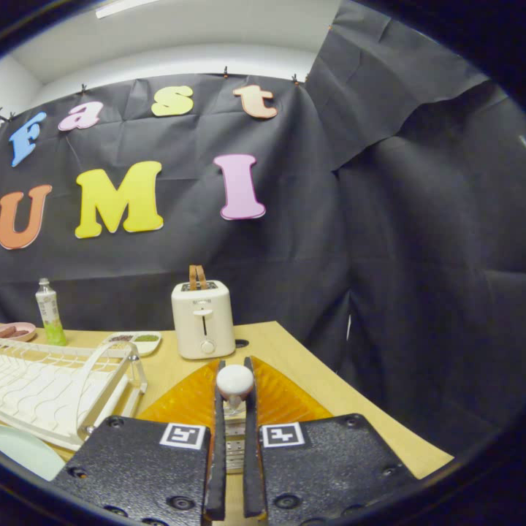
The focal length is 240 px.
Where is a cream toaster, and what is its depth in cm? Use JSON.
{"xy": [201, 309], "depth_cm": 44.1}
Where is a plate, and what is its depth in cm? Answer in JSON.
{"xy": [133, 337], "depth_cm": 58.2}
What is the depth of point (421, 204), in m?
0.45
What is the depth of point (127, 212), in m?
0.77
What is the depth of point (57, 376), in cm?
29.8
